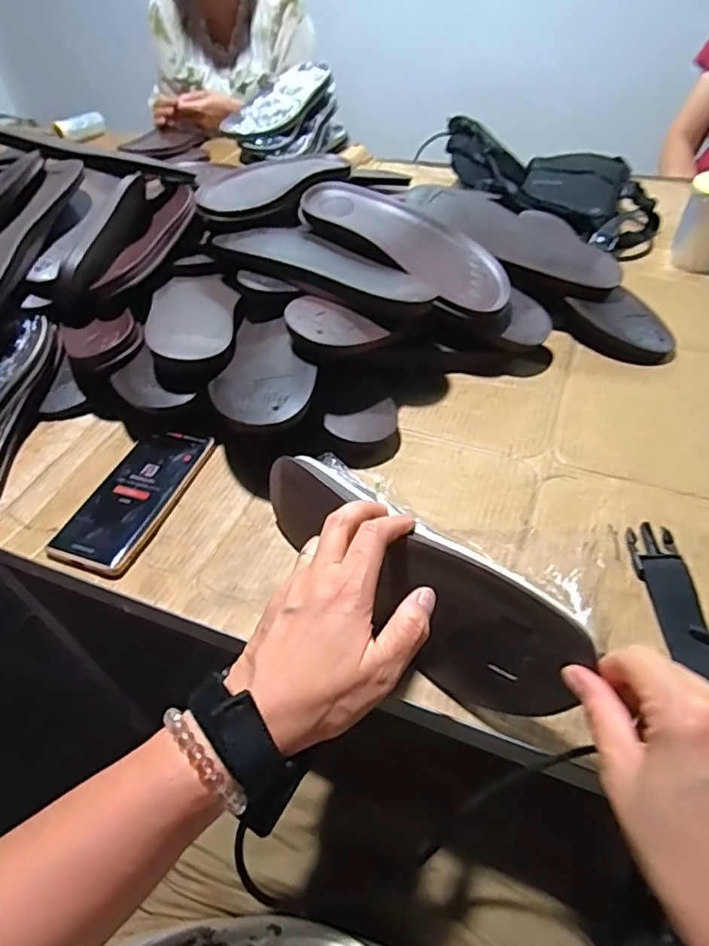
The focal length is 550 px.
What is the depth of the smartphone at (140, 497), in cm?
50.6
